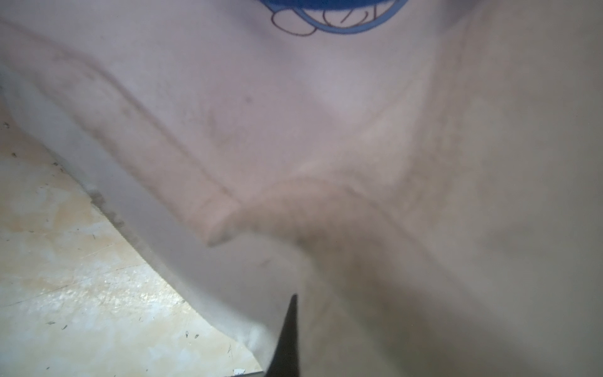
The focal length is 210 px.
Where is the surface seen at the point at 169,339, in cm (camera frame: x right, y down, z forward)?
(-13.0, 14.0, 20.5)

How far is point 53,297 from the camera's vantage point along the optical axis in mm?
162

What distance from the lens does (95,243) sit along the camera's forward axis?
17.4 cm

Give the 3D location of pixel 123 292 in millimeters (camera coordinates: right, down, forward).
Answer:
(-158, 87, 185)

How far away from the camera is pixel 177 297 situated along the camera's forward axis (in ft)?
0.682

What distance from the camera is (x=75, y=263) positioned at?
169 mm

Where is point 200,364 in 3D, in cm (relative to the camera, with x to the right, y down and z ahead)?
(-10.7, 17.5, 22.1)

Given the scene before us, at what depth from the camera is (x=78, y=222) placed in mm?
169

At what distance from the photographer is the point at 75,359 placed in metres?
0.170

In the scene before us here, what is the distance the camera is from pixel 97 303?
0.176m

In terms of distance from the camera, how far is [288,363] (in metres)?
0.060

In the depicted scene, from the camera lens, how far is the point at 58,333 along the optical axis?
6.47 inches
